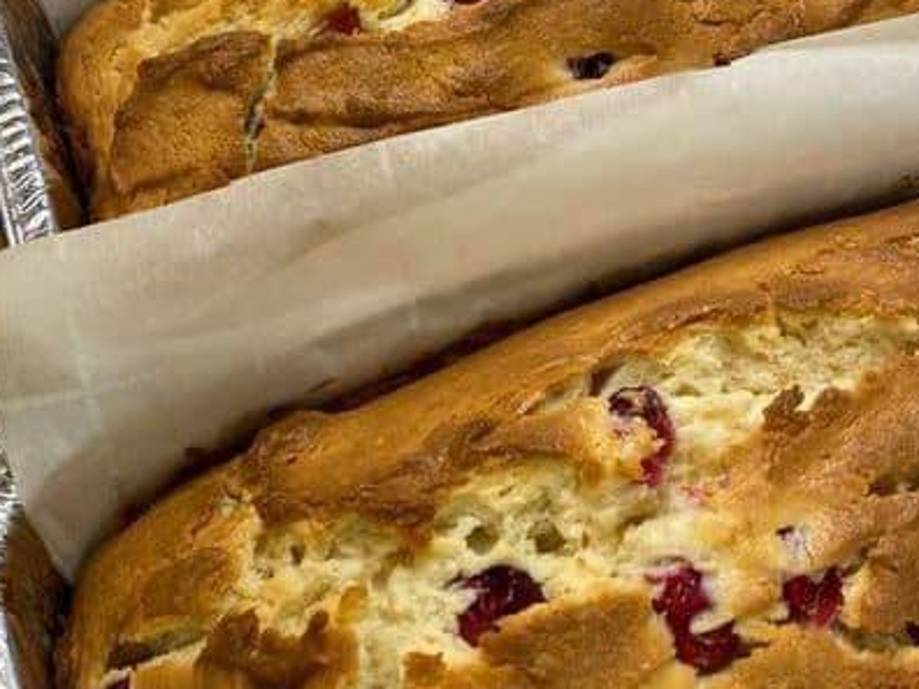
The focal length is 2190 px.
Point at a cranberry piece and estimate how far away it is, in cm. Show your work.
Pixel: (685, 611)
Edge pixels: (664, 569), (722, 669)
Apparent size = sqrt((722 - 664)^2 + (669 - 569)^2) = 116 px
Physical size ≈ 1.7 cm
Depth = focal length * physical size / apparent size = 2190 * 1.7 / 116 = 32.1 cm
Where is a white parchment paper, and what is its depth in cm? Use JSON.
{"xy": [476, 240], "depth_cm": 37.3}
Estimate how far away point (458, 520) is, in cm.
33.9
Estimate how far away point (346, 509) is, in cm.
34.3
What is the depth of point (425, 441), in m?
0.35
